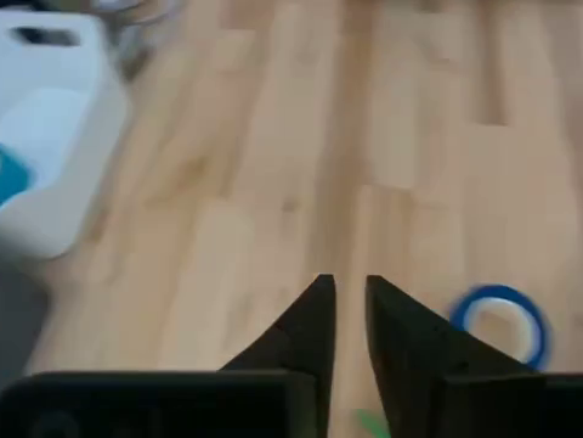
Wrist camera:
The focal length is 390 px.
- depth from camera for the surface at (60, 269)
A) 56.9 cm
B) 32.0 cm
- B
- Tell me the distance from the camera to the surface at (467, 121).
A) 35.9 cm
B) 20.1 cm
- A
- How far is the surface at (301, 60) from me, looking through this camera?
A) 41.1 cm
B) 20.1 cm
C) 84.0 cm
- A
